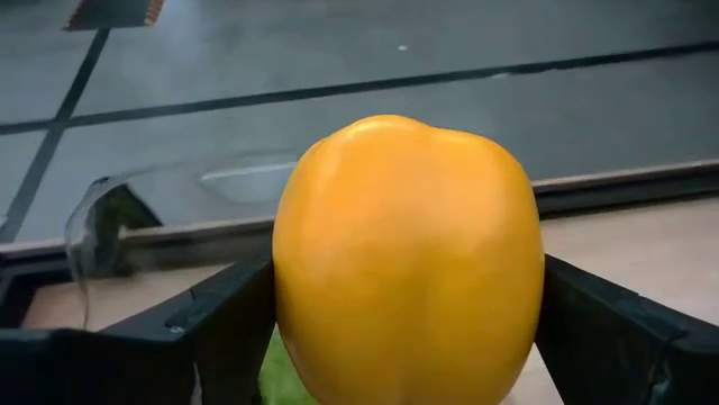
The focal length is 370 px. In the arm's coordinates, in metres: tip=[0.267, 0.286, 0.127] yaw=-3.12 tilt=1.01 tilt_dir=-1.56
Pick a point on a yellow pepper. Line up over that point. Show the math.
Yellow pepper: pixel (407, 258)
Where the gripper would land: (396, 270)
Gap right in the image ≈ 0.000 m
Gap up in the image ≈ -0.014 m, after correcting for the viewing angle (in raw pixels, the point is above the landing spot)
Image right, in the arm's axes = (cos(yaw), sin(yaw)) = (cos(-3.12), sin(-3.12)) = (-1.000, -0.022)
Image up, in the arm's axes = (-sin(yaw), cos(yaw)) = (0.022, -1.000)
Move = gap right · image right + gap up · image up = 0.000 · (-1.000, -0.022) + (-0.014) · (0.022, -1.000) = (0.000, 0.014) m
New position = tip + move = (0.267, 0.286) + (0.000, 0.014) = (0.267, 0.300) m
Distance to move = √(0.000² + 0.014²) = 0.014 m
Lined up already (within 0.02 m)? 0.014 < 0.02, so yes
